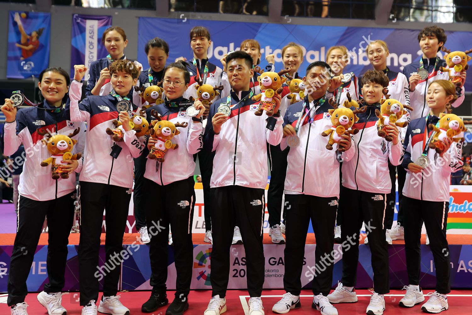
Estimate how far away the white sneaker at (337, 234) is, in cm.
464.5
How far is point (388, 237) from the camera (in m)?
4.566
